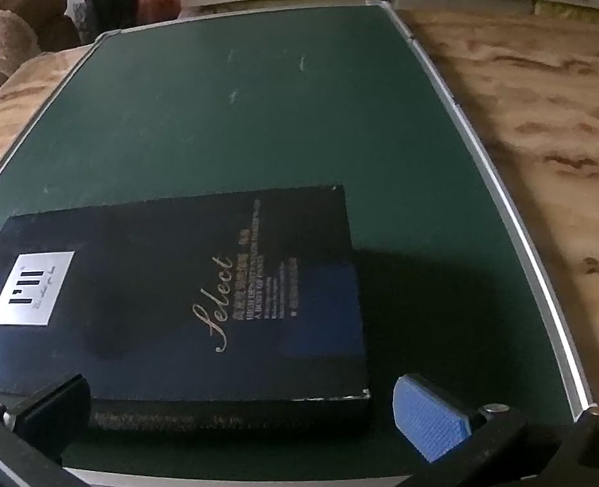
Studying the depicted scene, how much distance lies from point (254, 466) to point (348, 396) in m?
0.08

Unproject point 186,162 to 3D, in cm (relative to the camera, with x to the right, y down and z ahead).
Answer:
(-11.2, -8.2, 47.0)

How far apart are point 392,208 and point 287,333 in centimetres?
19.3

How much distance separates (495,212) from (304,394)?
0.26 meters

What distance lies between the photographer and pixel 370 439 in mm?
257

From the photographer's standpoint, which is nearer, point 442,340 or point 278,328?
point 278,328

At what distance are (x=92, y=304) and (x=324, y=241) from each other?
0.15 metres

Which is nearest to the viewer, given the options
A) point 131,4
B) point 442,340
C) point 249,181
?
point 442,340

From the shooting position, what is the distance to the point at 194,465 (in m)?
0.25

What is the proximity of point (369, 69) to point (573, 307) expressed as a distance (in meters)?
0.40

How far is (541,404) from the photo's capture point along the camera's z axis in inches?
10.39

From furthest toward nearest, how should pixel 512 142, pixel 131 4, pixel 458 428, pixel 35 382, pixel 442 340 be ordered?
1. pixel 131 4
2. pixel 512 142
3. pixel 442 340
4. pixel 35 382
5. pixel 458 428

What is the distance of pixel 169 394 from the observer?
0.22m

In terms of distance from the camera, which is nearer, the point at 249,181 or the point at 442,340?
the point at 442,340

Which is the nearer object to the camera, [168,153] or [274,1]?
[168,153]

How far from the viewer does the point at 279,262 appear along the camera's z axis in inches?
11.03

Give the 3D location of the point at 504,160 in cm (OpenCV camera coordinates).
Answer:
(21.4, -8.6, 46.2)

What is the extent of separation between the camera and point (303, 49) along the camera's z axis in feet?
2.19

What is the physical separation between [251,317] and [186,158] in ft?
0.90

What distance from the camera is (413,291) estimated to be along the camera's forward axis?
337 mm

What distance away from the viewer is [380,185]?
0.42 metres

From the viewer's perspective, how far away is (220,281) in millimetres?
273

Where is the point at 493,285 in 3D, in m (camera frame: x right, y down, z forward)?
(0.145, 0.029, 0.335)
